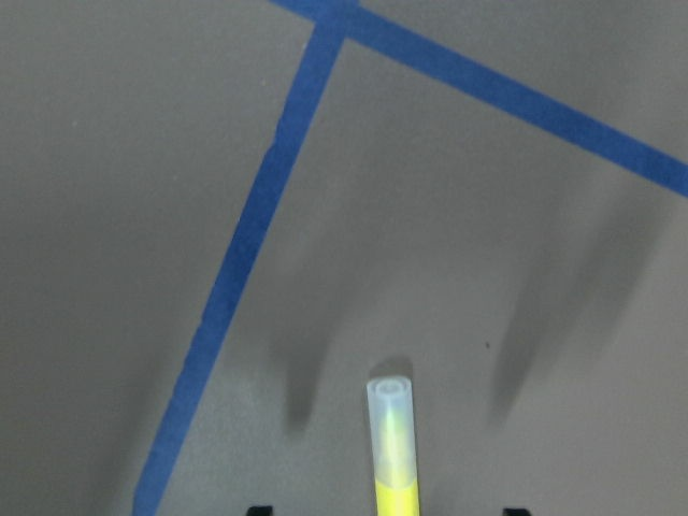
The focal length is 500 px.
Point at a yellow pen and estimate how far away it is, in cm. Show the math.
Pixel: (390, 398)
Opposite edges: (372, 448), (414, 445)
Size in the image = √((414 − 372)² + (448 − 445)²) = 42 px
Actual size ≈ 1.5 cm
Depth = focal length × actual size / size in the image = 500 × 1.5 / 42 = 17.9 cm
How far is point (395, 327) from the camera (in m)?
0.18
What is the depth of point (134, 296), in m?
0.17
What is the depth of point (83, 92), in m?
0.15
